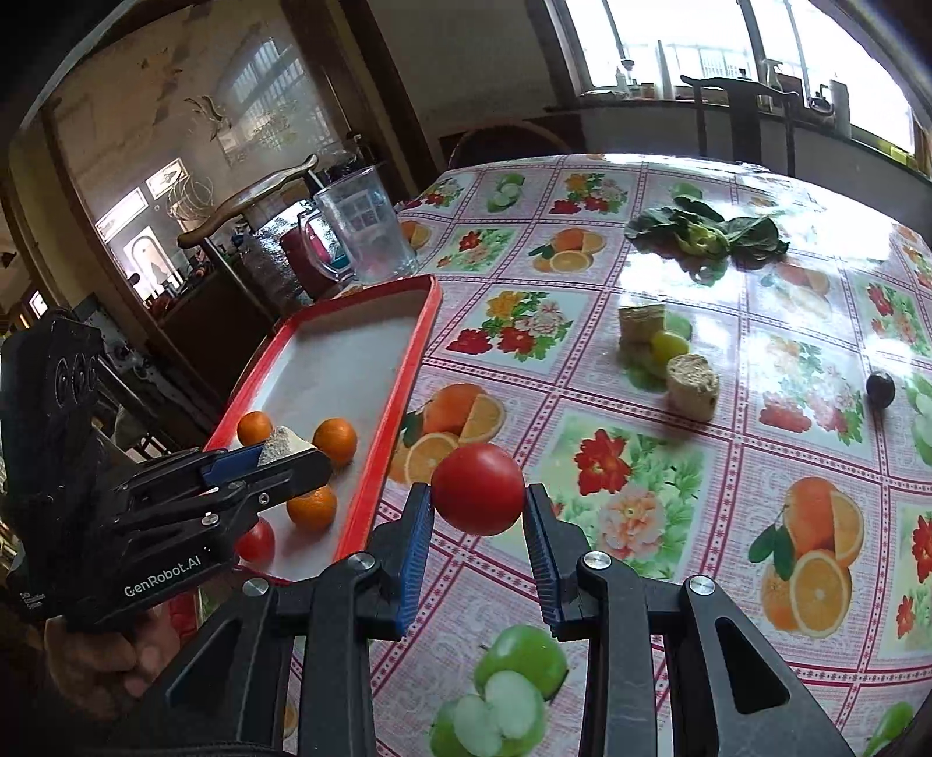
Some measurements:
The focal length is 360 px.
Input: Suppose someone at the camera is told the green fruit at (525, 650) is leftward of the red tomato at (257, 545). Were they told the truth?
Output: no
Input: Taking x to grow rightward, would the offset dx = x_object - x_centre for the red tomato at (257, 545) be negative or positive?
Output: negative
